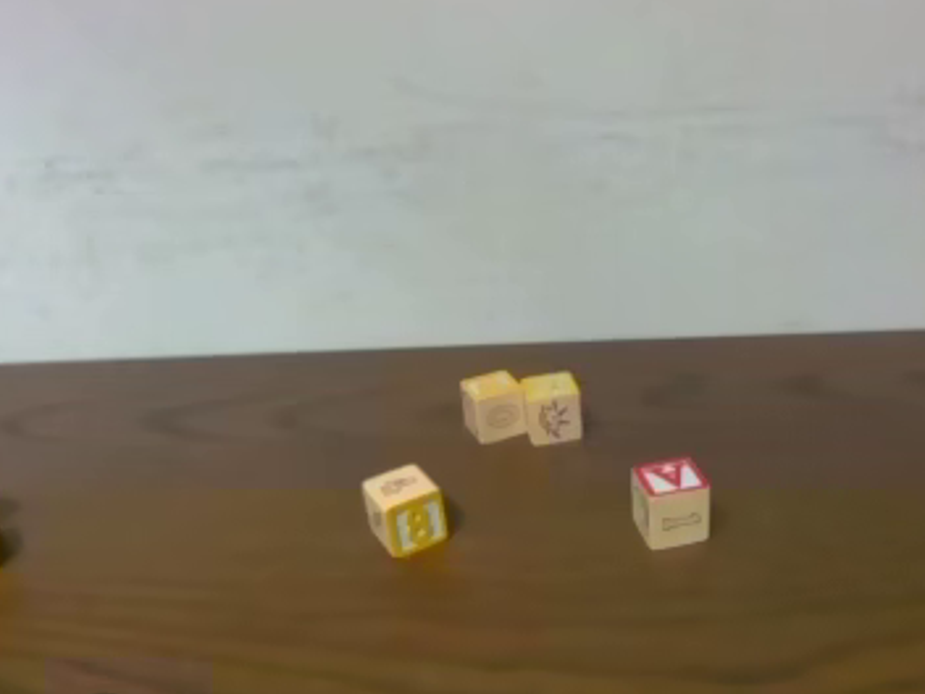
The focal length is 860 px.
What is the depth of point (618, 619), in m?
0.359
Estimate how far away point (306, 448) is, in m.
0.508
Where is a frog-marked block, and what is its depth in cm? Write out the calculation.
Pixel: (400, 495)
Edges: (392, 470), (419, 550)
Size in pixels = √((419 − 392)² + (550 − 470)²) = 84 px
Real size ≈ 4.0 cm
Depth = focal length × real size / size in pixels = 860 × 4.0 / 84 = 41.0 cm
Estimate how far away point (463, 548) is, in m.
0.412
